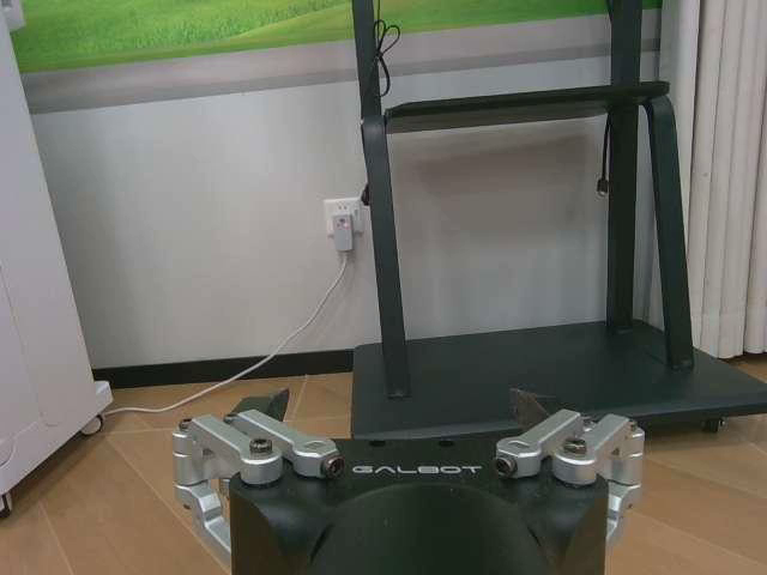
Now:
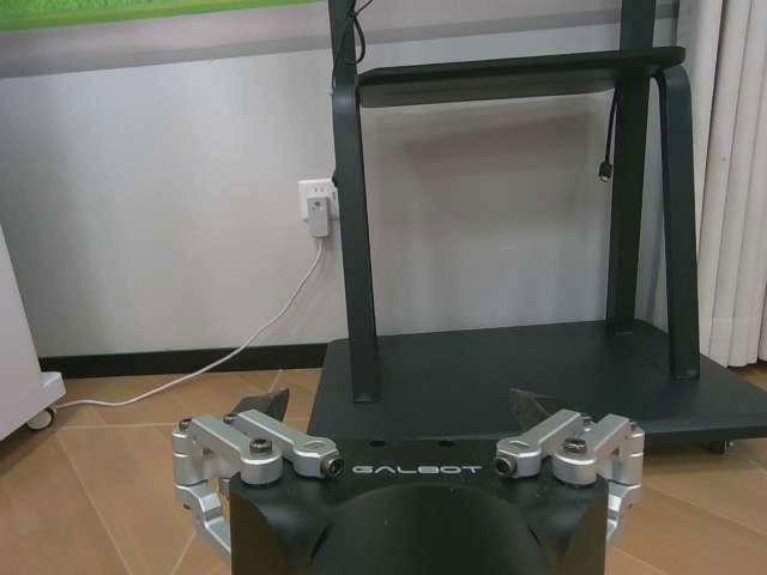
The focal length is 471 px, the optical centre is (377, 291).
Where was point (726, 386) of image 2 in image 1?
[717, 374]
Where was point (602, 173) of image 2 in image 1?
[600, 188]
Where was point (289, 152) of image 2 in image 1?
[315, 174]
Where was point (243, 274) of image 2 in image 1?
[272, 287]
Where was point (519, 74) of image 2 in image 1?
[528, 106]
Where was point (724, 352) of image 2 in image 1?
[714, 344]
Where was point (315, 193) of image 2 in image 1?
[339, 211]
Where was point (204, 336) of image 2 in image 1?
[235, 345]
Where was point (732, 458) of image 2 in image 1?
[725, 436]
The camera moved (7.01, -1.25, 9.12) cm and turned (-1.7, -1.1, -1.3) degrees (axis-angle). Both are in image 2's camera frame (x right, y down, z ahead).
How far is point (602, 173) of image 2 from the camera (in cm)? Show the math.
In image 1: (600, 188)
Lens distortion: small
Corrected for the turn = (600, 188) rotated by (1.7, 1.1, 1.3) degrees = (615, 177)
Disparity in x = 615 - 602 = 13 px
Pixels from centre = 615 - 377 = 238 px
Depth = (focal length × move right - pixels from centre × move ahead) / disparity = (471 × 7.01 - 238 × 9.12) / 13 = (3301.71 - 2170.56) / 13 = 1131.15 / 13 = 87.0 cm
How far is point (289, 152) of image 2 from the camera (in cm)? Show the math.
In image 1: (315, 174)
Lens distortion: small
Corrected for the turn = (315, 174) rotated by (1.7, 1.1, 1.3) degrees = (327, 158)
Disparity in x = 327 - 289 = 38 px
Pixels from centre = 327 - 377 = -50 px
Depth = (focal length × move right - pixels from centre × move ahead) / disparity = (471 × 7.01 - (-50) × 9.12) / 38 = (3301.71 - (-456)) / 38 = 3757.71 / 38 = 98.9 cm
